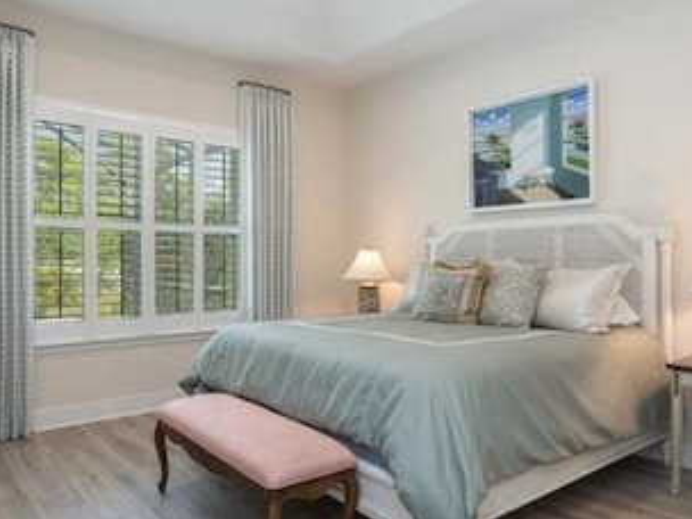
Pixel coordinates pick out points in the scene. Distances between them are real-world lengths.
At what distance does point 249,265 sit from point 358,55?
73.3 inches

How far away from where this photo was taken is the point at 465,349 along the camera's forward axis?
2400 mm

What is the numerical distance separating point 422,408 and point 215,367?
4.75 feet

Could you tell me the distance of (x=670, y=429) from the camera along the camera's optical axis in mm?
2954

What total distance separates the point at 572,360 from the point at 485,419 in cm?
70

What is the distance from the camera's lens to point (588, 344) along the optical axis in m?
2.71

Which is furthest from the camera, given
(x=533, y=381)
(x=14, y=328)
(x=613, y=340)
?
(x=14, y=328)

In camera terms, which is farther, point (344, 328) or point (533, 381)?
point (344, 328)

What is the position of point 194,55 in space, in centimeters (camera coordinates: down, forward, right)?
(-158, 445, -117)

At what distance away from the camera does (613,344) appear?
9.24 ft

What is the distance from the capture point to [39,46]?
3.79 meters

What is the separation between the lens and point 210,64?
14.9ft

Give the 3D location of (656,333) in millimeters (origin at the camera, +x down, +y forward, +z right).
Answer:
(412, 3112, 1723)

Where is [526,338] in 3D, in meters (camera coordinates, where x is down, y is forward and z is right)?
(0.38, 2.72, 0.87)

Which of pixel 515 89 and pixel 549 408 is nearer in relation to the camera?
pixel 549 408

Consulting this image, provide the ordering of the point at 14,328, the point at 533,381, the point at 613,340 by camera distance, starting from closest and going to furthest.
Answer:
the point at 533,381
the point at 613,340
the point at 14,328

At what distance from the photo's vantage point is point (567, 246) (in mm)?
3533

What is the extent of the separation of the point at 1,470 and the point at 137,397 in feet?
3.89

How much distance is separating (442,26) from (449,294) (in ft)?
6.14

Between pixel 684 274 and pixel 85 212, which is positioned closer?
pixel 684 274

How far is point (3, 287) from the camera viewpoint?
3.53m

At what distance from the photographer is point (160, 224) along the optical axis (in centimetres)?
436

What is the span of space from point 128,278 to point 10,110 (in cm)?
134
